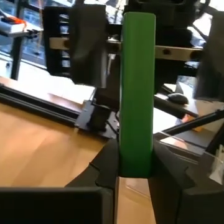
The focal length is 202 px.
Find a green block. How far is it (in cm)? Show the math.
Position in the image: (135, 158)
Opposite edges: (134, 177), (139, 13)
Apparent size = √((139 − 134)² + (177 − 13)²) = 164 px
True size ≈ 7.6 cm
Distance from the camera = focal length × true size ÷ apparent size = 202 × 7.6 ÷ 164 = 9.4 cm
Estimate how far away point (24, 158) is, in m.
0.443
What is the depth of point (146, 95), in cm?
9.3
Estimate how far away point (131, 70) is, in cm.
9.3
